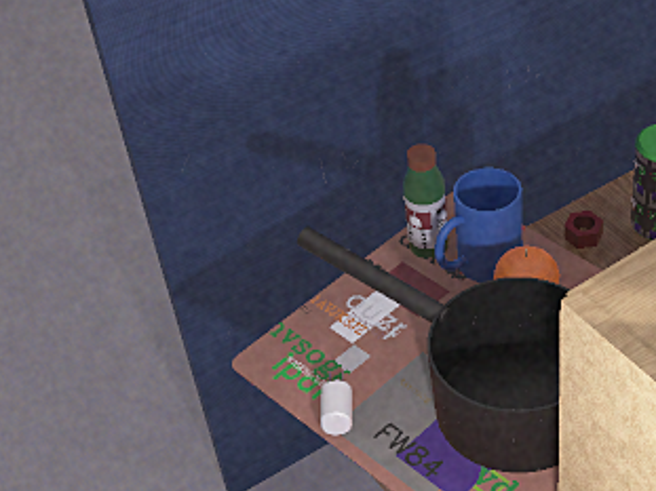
Prompt: How far off is the spot at (x=357, y=422) from the nut at (x=583, y=228)? A rough figure will do.
Response: 0.4 m

Prompt: How far off is the spot at (x=142, y=104) from the spot at (x=496, y=367)? A rough figure will do.
Response: 0.5 m

Prompt: How far off is the spot at (x=460, y=418) from the spot at (x=479, y=393)? A rough figure will do.
Response: 0.1 m

Prompt: How far off is the spot at (x=150, y=443) from the spot at (x=365, y=184)? A rough figure will do.
Response: 0.6 m

Prompt: How far is the nut at (x=583, y=228) from where the picture was taken? A rough figure will do.
Response: 1.4 m

Prompt: Of the spot at (x=357, y=422) and the spot at (x=142, y=104), which has the smaller depth?
Response: the spot at (x=357, y=422)

Prompt: What's the depth to the spot at (x=365, y=184)? A rough figure will do.
Response: 1.7 m

Prompt: Depth of the spot at (x=150, y=443) minus depth of the spot at (x=460, y=418)? A rough figure will do.
Response: 0.9 m

